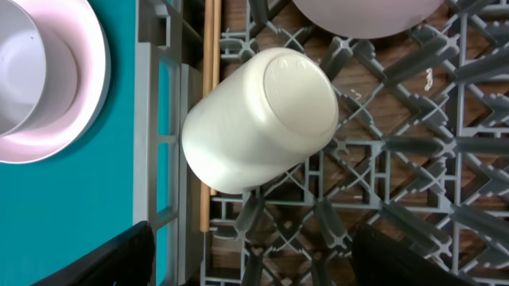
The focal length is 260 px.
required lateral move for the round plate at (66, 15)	left
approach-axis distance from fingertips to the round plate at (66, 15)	206 millimeters
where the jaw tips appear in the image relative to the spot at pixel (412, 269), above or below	above
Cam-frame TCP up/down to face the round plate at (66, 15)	up
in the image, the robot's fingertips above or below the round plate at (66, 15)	below
